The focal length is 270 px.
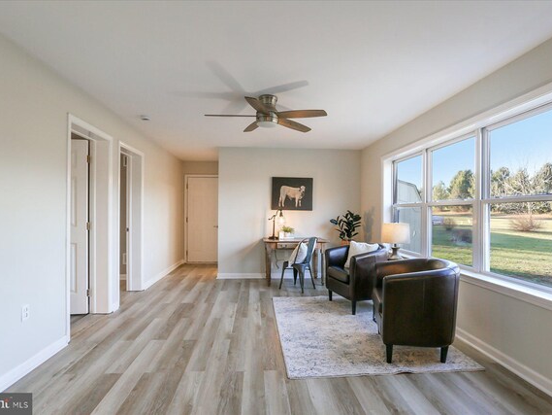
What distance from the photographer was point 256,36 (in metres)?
1.87

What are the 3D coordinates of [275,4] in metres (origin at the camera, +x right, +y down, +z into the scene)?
(-0.01, -1.18, 1.58)

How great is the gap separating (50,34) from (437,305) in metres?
3.46

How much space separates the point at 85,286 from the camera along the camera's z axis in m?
3.27

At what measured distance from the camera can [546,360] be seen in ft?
6.24

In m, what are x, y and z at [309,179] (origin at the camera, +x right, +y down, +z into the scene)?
(0.65, -0.53, 5.18)

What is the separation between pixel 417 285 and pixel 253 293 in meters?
2.61

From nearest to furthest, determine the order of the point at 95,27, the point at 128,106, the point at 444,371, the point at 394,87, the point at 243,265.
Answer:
the point at 95,27, the point at 444,371, the point at 394,87, the point at 128,106, the point at 243,265

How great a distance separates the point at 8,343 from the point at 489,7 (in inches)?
151

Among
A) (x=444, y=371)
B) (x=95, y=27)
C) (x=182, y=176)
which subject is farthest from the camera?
(x=182, y=176)

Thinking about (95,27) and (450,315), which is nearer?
(95,27)

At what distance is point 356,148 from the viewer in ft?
16.8

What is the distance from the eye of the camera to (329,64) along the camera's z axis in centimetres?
222

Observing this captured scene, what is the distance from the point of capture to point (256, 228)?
5.13m

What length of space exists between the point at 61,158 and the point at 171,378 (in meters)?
2.11

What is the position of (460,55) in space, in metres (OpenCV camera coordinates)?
(1.42, -1.16, 2.09)

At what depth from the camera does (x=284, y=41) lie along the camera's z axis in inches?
75.6

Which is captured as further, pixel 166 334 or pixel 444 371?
pixel 166 334

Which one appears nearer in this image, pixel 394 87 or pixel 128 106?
pixel 394 87

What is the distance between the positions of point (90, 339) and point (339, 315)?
2.64m

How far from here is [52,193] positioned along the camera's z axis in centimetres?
236

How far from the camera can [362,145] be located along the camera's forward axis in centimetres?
491

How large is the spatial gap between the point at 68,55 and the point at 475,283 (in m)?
3.98
